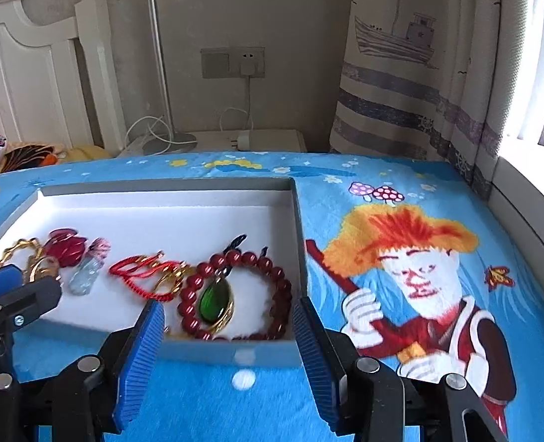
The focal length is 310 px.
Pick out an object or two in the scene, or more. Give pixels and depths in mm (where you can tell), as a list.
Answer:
- blue blanket [228, 440]: 132 mm
- dark red bead bracelet [238, 295]
- red cord bracelet [141, 273]
- white foam floor [178, 221]: 280 mm

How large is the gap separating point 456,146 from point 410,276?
0.891 feet

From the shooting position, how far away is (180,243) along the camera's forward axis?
10.05 inches

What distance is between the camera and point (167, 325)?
0.183 m

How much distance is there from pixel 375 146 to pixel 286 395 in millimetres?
510

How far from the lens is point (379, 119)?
1.765 ft

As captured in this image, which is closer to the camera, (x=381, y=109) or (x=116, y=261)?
(x=116, y=261)

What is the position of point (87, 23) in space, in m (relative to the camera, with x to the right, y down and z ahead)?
(-0.485, -0.565, 0.607)

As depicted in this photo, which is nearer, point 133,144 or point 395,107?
point 395,107

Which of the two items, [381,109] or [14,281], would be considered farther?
[381,109]

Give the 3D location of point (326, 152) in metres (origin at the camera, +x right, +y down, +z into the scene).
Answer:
(0.173, -0.214, 0.933)

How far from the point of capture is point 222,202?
0.297m

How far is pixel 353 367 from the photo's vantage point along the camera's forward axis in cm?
7.7

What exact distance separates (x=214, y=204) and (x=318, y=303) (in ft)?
0.477

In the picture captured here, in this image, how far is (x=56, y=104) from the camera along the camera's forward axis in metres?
0.763

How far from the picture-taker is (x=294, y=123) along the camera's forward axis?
88.5cm

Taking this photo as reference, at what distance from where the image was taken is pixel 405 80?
49.1 centimetres

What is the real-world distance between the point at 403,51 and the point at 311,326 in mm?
554
